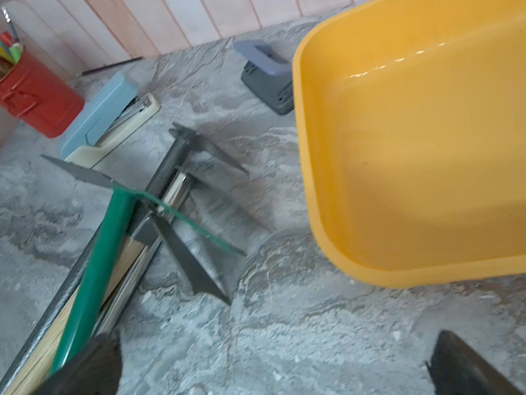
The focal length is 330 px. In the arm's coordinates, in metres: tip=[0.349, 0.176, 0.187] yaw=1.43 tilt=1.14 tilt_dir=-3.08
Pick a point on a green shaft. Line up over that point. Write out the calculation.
Green shaft: pixel (112, 230)
Spot straight below the gripper: (376, 393)
Error right in the image ~ -0.203 m
Error up in the image ~ 0.115 m
Image right, in the arm's axes = (cos(yaw), sin(yaw)) = (cos(1.43), sin(1.43)) = (0.140, 0.990)
Image up, in the arm's axes = (-sin(yaw), cos(yaw)) = (-0.990, 0.140)
Move = error right * image right + error up * image up = -0.203 * (0.140, 0.990) + 0.115 * (-0.990, 0.140) = (-0.142, -0.185) m
New position = tip + move = (0.349, 0.176) + (-0.142, -0.185) = (0.207, -0.009) m
Length of the move = sqrt((-0.142)**2 + (-0.185)**2) = 0.233 m
Lined up to begin with (within 0.02 m)? 0.233 >= 0.02, so no
